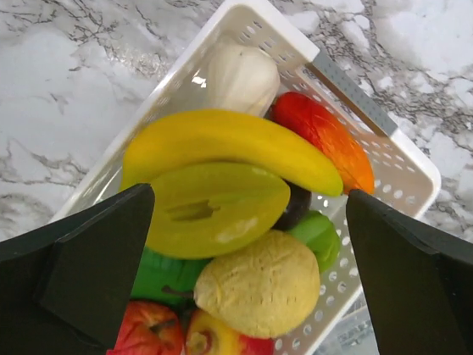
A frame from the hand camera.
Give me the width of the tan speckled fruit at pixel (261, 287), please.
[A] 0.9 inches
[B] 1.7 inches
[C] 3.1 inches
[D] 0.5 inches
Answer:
[C]
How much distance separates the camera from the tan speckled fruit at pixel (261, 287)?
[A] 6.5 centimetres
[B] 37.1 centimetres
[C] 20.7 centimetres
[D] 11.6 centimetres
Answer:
[C]
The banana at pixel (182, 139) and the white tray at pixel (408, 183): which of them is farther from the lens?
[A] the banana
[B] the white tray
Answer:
[B]
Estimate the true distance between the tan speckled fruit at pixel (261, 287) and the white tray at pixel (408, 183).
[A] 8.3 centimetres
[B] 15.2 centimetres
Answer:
[B]
